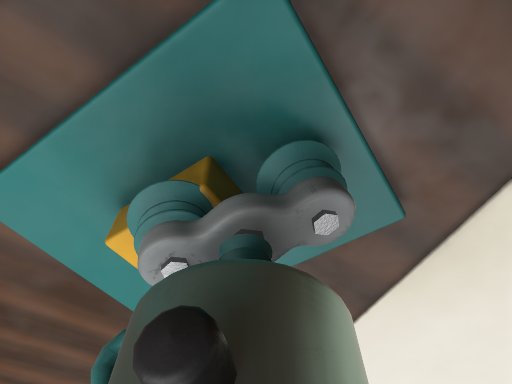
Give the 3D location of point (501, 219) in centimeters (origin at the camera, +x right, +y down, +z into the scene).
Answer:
(11.7, 1.3, 16.7)

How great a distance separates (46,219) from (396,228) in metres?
0.167

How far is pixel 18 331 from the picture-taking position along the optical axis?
9.20 inches

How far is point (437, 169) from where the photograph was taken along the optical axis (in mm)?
154

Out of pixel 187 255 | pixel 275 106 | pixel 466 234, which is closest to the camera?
pixel 187 255

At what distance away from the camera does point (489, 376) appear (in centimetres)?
25.9

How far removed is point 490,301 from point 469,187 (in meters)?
0.090

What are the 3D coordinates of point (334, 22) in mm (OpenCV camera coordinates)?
(27, -58, 118)

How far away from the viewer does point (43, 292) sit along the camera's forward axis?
0.208 m

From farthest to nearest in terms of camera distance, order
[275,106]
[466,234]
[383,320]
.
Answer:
[383,320]
[466,234]
[275,106]

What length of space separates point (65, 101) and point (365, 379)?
0.138 meters

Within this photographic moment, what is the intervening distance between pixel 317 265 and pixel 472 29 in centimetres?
12.7

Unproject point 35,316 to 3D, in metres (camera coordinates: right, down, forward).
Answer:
(-0.141, 0.080, 0.223)

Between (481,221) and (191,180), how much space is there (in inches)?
5.47

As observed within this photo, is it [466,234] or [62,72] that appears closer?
[62,72]

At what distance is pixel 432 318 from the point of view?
216mm

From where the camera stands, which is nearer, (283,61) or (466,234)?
(283,61)

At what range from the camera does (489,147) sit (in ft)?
0.481

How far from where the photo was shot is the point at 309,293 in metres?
0.066

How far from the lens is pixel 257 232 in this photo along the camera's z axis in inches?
4.14

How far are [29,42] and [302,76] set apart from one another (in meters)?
0.097

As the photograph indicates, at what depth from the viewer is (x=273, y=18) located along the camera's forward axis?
0.357ft

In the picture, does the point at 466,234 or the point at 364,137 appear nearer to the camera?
the point at 364,137
